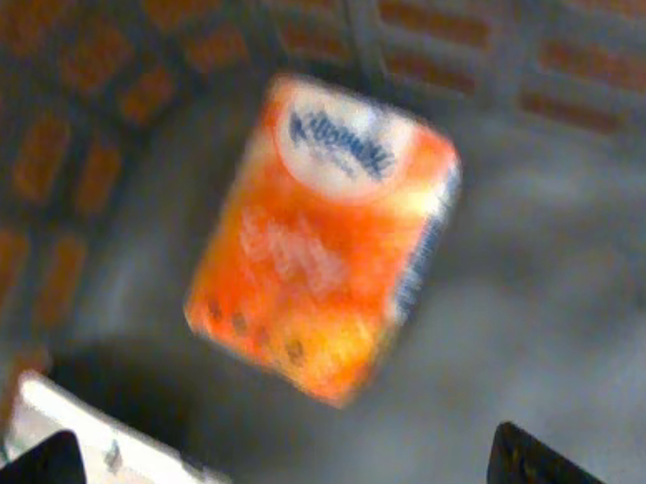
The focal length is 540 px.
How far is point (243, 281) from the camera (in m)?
0.143
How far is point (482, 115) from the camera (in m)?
0.141
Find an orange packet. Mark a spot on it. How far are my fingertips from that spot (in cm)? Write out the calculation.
Where the fingertips would meet: at (284, 457), depth ≈ 9.5 cm
Orange packet: at (342, 197), depth ≈ 13.7 cm
Ahead = object depth - fingertip depth = 13.7 - 9.5 = 4.2 cm
Right of the fingertips ≈ 1.4 cm
Down from the fingertips ≈ -5.1 cm
Distance = √(ahead² + right² + down²) = √(4.2² + 1.4² + (-5.1)²) = 6.8 cm
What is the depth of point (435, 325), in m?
0.154
